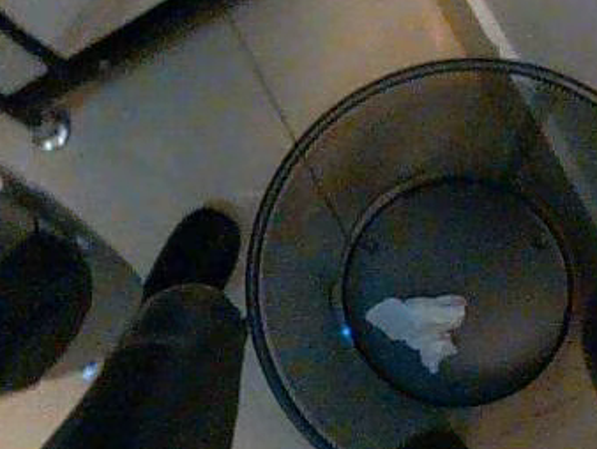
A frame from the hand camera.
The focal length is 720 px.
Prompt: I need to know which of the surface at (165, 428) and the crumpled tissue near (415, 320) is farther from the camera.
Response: the crumpled tissue near (415, 320)

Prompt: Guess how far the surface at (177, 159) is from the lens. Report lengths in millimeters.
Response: around 671 millimeters

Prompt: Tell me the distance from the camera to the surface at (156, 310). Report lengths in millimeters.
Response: around 91 millimeters

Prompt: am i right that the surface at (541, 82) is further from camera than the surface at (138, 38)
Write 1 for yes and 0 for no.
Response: 0

